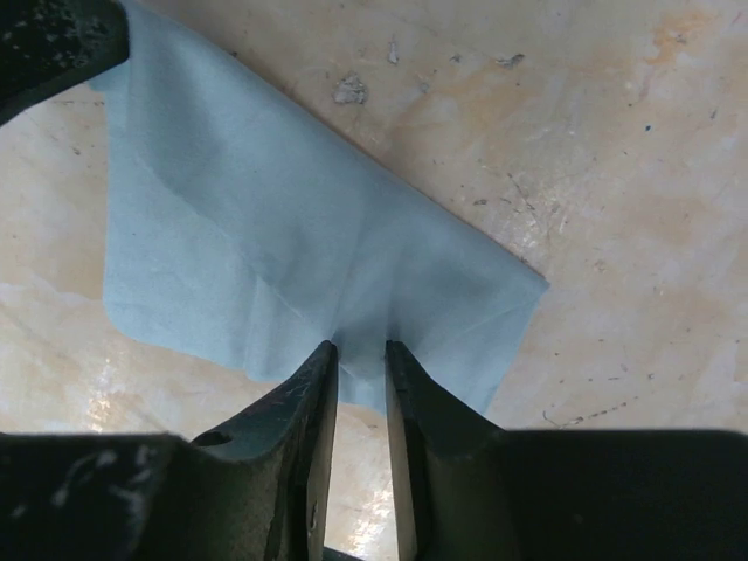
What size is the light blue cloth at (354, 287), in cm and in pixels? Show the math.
Actual span ≈ 14.0 cm
Edges: (110, 156), (506, 369)
Span in pixels = √((506 - 110)² + (369 - 156)²) = 450 px
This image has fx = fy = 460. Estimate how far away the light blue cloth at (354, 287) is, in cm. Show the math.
Depth = focal length · actual span / span in pixels = 460 · 14.0 / 450 = 14.3 cm
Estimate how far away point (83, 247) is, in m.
0.15
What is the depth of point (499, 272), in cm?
13.8
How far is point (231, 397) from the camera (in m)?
0.16
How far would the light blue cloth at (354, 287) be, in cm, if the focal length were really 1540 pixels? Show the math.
Depth = focal length · actual span / span in pixels = 1540 · 14.0 / 450 = 47.9 cm
